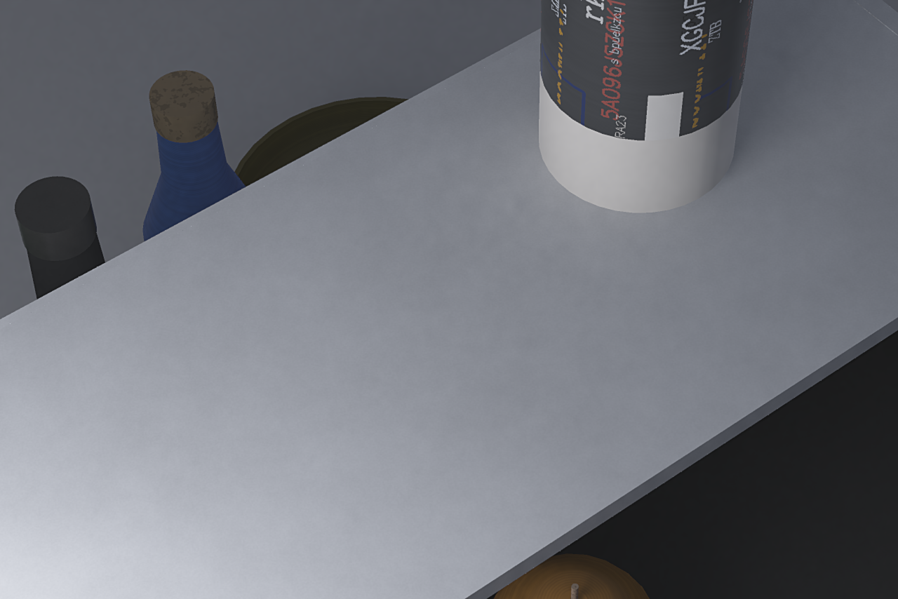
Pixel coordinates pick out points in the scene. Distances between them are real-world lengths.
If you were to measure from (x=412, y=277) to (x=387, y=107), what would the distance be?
0.45 meters

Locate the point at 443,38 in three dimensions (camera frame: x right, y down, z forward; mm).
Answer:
(-3, -163, 1321)

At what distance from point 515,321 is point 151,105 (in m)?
0.28

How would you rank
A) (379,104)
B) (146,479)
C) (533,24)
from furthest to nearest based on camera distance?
(533,24)
(379,104)
(146,479)

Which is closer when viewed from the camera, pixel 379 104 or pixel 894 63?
pixel 894 63

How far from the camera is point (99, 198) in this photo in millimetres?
1243

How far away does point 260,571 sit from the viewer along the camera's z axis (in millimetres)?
704

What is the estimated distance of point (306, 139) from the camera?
4.001 feet

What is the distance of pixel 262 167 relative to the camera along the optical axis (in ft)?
3.95

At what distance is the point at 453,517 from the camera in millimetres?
716

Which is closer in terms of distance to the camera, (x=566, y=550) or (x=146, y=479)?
(x=146, y=479)

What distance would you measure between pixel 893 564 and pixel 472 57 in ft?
1.88

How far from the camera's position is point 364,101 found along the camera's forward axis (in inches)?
47.93

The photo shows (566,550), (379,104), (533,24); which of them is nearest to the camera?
(566,550)

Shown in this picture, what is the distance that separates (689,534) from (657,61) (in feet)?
0.65

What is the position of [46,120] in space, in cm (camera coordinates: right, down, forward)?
(-24.3, -10.8, 128.3)

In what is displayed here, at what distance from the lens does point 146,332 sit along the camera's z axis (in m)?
0.77

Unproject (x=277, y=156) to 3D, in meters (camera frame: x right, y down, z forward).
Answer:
(-0.098, -0.082, 1.211)

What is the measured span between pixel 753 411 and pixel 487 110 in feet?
0.57

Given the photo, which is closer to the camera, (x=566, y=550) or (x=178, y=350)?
(x=178, y=350)

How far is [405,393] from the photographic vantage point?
749 millimetres

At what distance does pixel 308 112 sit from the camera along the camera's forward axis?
1.21 meters

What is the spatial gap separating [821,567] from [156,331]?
0.27 meters
